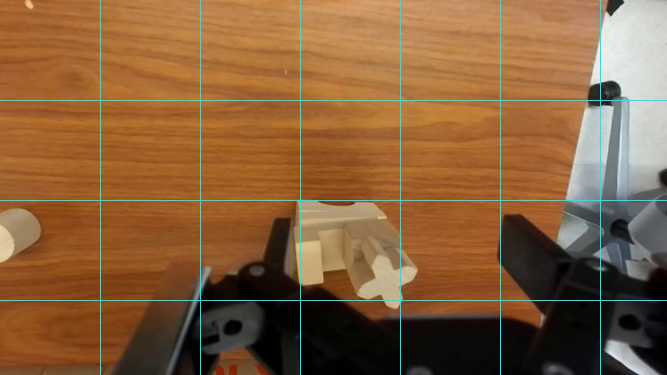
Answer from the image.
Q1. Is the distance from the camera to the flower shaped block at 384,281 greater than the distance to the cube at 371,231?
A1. No.

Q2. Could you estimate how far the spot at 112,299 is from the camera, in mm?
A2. 293

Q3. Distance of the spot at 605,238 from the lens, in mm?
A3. 1031

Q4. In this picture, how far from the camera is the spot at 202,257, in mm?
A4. 293

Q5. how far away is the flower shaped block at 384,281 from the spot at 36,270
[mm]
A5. 258

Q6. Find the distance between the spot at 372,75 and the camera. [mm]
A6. 279

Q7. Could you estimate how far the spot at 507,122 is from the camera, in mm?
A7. 301

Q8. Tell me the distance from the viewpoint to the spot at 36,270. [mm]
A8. 280

